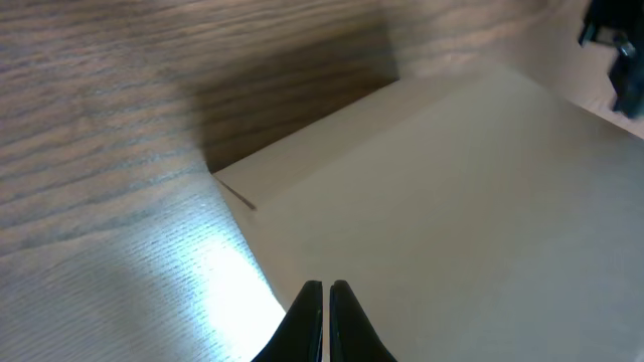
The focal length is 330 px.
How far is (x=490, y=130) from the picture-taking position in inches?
7.51

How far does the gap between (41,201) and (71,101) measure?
60mm

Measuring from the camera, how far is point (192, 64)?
8.34 inches

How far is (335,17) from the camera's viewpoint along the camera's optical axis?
258 millimetres

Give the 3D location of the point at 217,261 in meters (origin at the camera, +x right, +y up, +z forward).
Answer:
(-0.080, -0.061, 0.247)

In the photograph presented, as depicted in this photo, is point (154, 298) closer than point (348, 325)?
No

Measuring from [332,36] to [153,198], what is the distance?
0.18 metres

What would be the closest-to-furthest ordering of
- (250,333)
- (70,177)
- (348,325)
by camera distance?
(348,325)
(70,177)
(250,333)

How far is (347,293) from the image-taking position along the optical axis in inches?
3.24

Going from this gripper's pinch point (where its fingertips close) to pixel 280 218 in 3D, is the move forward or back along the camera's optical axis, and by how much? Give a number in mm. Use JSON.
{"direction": "forward", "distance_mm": 50}

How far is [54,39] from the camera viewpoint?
0.17m

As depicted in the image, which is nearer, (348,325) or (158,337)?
(348,325)

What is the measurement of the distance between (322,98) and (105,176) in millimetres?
162

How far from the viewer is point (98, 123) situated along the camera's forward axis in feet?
0.63

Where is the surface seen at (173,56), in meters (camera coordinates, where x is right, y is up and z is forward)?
(-0.095, 0.079, 0.205)

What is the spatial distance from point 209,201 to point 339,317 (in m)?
0.19

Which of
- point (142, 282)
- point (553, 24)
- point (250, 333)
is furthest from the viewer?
point (553, 24)

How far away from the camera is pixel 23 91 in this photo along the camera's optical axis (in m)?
0.17

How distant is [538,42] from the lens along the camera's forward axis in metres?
0.41

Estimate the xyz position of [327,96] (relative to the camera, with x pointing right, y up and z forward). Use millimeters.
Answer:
(3, 70, 268)

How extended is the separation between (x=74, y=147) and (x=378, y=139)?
0.574 ft

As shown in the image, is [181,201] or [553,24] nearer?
[181,201]

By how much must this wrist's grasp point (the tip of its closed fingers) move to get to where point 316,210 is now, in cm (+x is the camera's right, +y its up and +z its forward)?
(-0.3, 2.0, 5.2)

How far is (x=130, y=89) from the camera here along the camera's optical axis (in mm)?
197

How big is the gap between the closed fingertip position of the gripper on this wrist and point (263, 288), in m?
0.19

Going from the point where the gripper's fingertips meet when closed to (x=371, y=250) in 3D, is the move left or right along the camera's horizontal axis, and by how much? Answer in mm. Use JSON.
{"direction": "right", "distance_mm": 21}

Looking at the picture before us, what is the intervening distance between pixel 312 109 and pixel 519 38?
0.977ft
